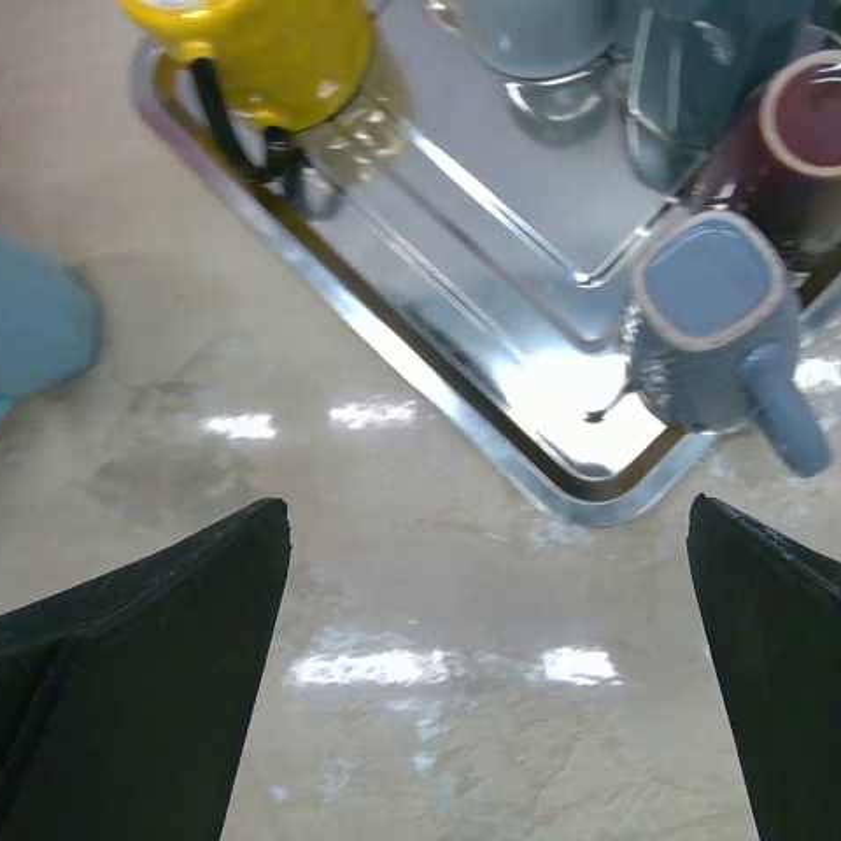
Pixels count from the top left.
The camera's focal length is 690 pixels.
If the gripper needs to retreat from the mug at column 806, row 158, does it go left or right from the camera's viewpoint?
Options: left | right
left
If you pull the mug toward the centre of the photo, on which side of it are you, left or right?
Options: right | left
left
